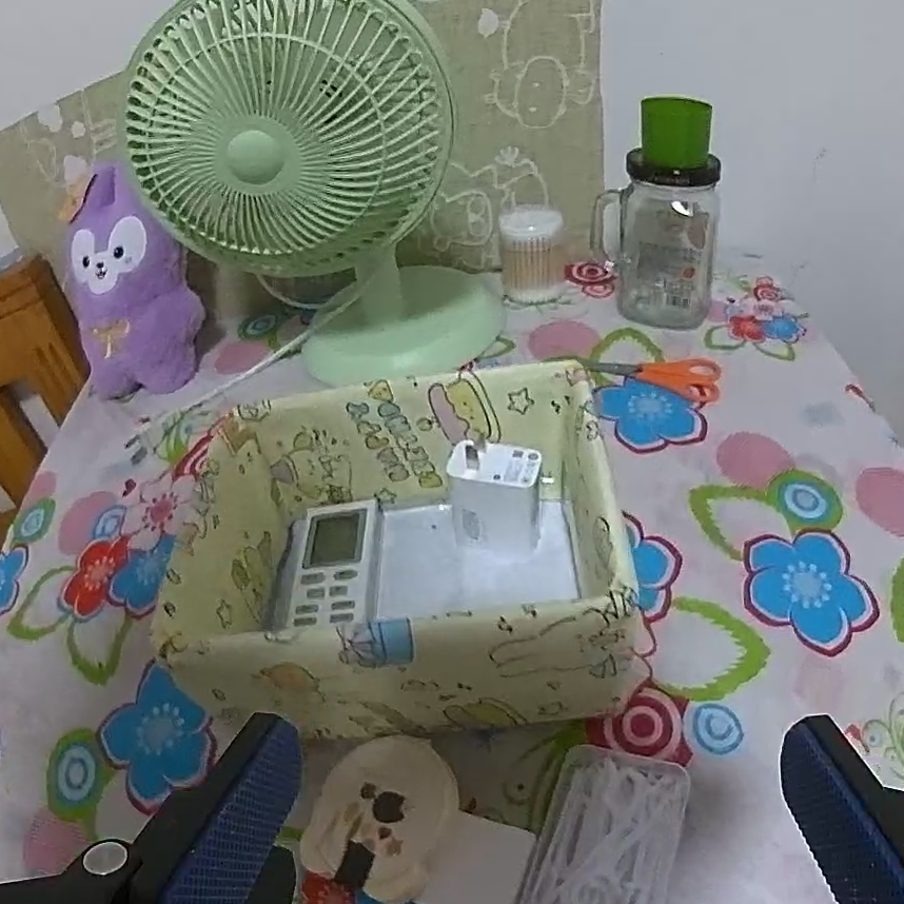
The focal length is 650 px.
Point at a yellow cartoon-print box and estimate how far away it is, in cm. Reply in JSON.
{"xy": [398, 675], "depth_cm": 24.5}
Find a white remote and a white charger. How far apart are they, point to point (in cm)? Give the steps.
White remote: at (328, 566), depth: about 33.9 cm
White charger: at (495, 495), depth: about 32.9 cm
Difference in the image plane: about 9.9 cm
Depth difference = 33.9 - 32.9 = 1.0 cm
Total distance = sqrt(difference in the image plane^2 + depth difference^2) = sqrt(9.9^2 + 1.0^2) = 10.0 cm
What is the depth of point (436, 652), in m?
0.233
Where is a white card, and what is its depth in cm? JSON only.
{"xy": [488, 870], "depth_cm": 24.2}
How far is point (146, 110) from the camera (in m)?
0.264
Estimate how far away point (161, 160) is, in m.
0.291
